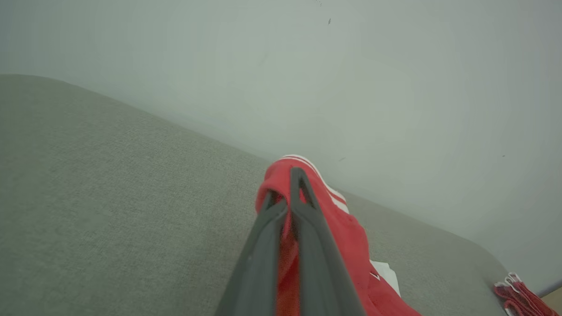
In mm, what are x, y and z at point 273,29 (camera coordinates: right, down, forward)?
(-14, -248, 438)

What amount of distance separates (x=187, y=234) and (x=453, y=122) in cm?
60.9

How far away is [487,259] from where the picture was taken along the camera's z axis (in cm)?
48.9

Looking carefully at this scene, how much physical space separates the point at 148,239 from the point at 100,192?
0.062m

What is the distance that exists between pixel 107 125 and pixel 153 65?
0.916 feet

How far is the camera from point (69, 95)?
274mm

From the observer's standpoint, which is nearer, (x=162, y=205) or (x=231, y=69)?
(x=162, y=205)

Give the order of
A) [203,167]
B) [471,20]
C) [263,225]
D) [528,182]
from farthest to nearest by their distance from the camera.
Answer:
[528,182] > [471,20] > [203,167] > [263,225]

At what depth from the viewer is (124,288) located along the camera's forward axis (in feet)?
0.483

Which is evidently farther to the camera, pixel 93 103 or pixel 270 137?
pixel 270 137

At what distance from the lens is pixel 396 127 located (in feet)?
1.734

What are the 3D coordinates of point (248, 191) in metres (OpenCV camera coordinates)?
(-0.039, 0.041, 0.272)

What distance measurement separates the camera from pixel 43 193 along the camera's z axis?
0.554 feet

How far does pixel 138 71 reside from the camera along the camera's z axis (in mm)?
485

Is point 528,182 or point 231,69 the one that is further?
point 528,182

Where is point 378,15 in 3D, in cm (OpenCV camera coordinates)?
(18.4, -26.9, 41.9)

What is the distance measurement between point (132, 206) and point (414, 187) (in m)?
0.662

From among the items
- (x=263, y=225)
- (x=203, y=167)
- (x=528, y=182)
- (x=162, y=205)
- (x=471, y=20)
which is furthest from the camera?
(x=528, y=182)

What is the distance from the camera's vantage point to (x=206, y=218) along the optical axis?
0.217 meters

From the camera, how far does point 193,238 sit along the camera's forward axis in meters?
0.196

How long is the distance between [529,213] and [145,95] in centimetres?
116.7

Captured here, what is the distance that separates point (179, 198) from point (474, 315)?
1.410 ft

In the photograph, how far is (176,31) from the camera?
0.446 m
